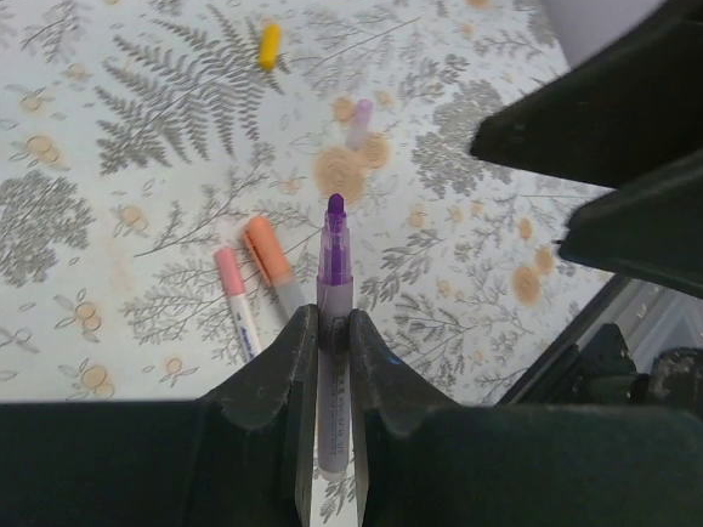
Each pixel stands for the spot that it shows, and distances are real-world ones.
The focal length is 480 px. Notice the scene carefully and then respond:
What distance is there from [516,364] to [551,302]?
8.3 cm

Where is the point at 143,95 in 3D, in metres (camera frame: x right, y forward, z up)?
(-0.130, 0.293, 0.105)

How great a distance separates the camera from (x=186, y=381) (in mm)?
282

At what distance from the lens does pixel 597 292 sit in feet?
1.731

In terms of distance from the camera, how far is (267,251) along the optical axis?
0.301 meters

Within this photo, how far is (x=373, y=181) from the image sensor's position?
38.0 cm

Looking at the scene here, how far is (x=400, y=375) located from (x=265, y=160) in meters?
0.267

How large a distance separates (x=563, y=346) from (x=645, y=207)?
40.4cm

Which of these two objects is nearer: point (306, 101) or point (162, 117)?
point (162, 117)

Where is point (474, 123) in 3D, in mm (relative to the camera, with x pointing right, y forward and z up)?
(117, 457, 134)

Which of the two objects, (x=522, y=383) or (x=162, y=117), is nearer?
(x=162, y=117)

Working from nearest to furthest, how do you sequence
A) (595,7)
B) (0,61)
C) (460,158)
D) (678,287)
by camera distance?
(678,287)
(0,61)
(460,158)
(595,7)

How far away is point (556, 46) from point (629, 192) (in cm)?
53.2

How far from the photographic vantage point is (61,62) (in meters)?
0.270

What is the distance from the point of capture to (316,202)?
1.146 ft

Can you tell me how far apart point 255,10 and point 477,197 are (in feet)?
0.806

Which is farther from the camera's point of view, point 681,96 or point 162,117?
point 162,117

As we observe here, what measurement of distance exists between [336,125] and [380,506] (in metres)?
0.337

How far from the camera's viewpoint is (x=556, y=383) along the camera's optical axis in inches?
18.02

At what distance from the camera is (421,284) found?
392mm

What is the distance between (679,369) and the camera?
384mm

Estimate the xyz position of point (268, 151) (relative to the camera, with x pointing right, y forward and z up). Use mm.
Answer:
(-58, 334, 79)

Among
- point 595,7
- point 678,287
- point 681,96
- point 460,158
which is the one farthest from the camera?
point 595,7
